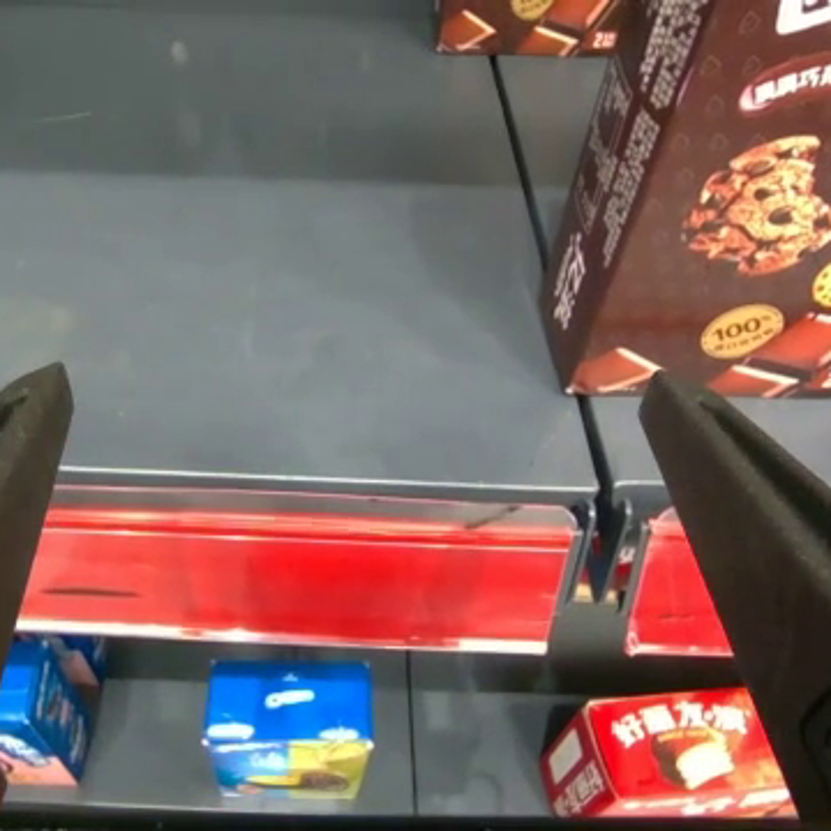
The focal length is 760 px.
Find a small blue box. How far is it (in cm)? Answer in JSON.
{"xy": [292, 728], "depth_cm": 43.8}
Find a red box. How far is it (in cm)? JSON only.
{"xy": [659, 762], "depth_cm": 43.4}
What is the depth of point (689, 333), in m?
0.196
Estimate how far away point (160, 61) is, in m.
0.348
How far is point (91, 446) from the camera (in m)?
0.210
